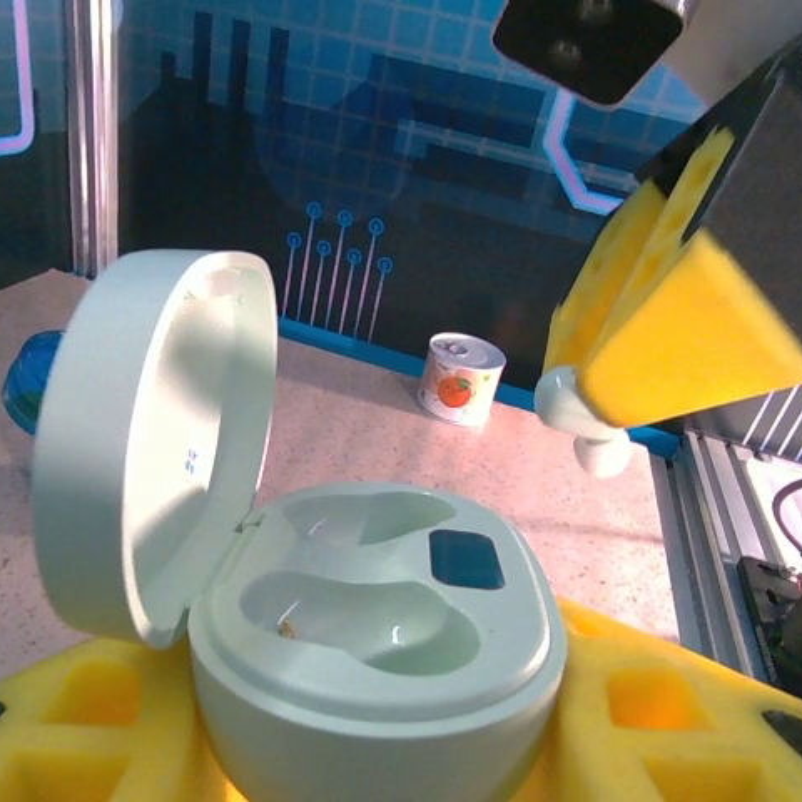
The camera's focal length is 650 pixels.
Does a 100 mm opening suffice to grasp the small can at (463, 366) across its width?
yes
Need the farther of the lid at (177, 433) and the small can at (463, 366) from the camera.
small can
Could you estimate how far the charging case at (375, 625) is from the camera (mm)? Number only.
69
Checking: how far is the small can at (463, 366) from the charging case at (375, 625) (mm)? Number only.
542
